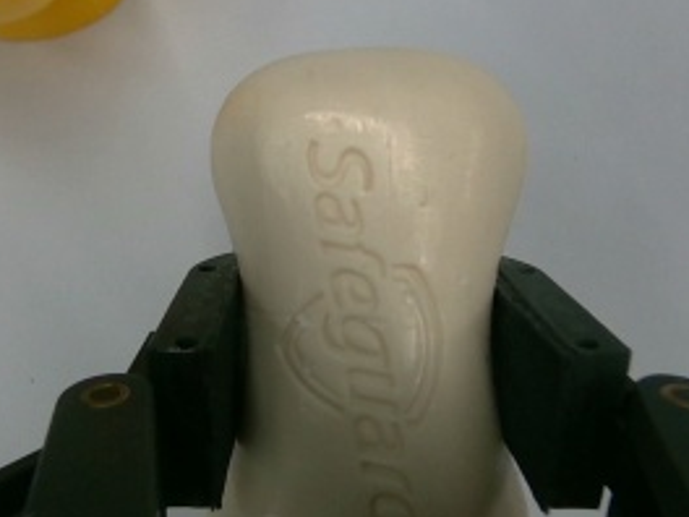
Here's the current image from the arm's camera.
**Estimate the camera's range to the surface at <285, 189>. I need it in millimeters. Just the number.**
71

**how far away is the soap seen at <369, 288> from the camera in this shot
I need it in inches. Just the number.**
2.8

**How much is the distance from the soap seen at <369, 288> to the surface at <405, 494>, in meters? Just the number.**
0.026

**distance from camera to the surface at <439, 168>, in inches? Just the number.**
2.8

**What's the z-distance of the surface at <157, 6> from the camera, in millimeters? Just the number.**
168

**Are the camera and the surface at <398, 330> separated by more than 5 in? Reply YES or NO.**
NO

